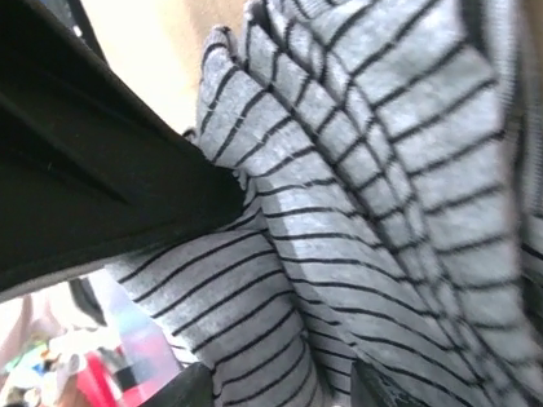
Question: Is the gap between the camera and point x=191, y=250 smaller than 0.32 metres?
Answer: yes

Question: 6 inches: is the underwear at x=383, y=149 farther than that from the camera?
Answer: no

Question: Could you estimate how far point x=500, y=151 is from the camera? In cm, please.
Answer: Point x=500, y=151 sits 7.9 centimetres from the camera.

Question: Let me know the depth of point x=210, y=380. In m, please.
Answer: Point x=210, y=380 has a depth from the camera of 0.124 metres.

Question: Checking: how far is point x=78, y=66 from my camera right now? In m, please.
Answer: The z-distance from the camera to point x=78, y=66 is 0.130 metres.

